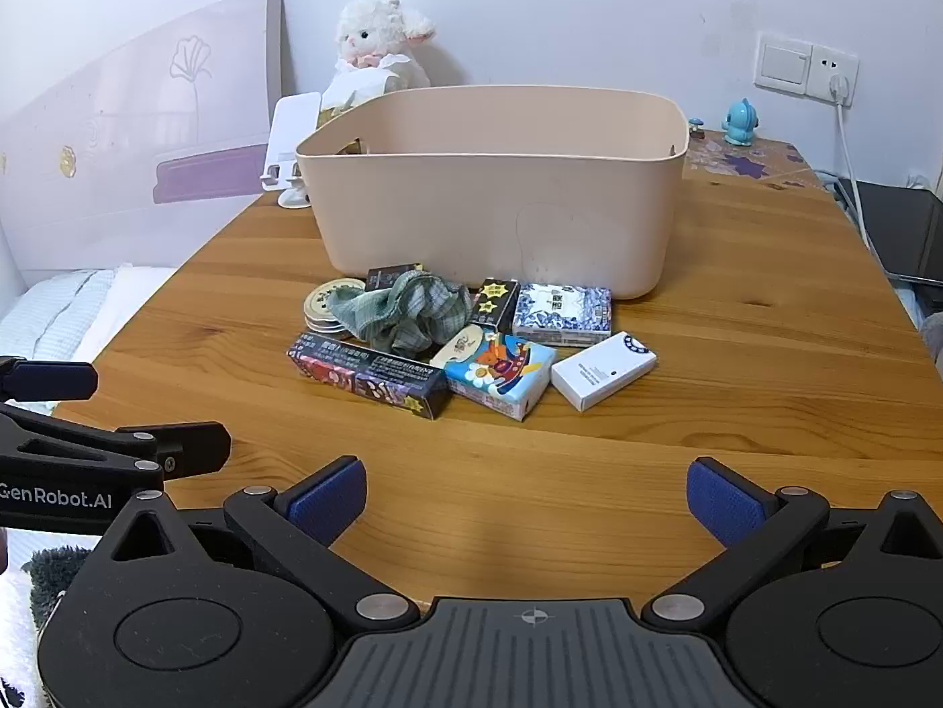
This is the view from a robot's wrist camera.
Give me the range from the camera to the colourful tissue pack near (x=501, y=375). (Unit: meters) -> Approximately 0.29 m.
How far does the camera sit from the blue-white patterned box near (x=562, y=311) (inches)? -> Approximately 13 in.
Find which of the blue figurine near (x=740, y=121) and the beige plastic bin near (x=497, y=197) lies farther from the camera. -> The blue figurine.
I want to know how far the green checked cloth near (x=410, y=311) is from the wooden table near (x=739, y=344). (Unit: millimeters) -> Approximately 224 mm.
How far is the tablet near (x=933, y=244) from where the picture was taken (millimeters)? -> Approximately 534 mm.
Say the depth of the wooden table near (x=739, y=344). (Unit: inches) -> Approximately 13 in.
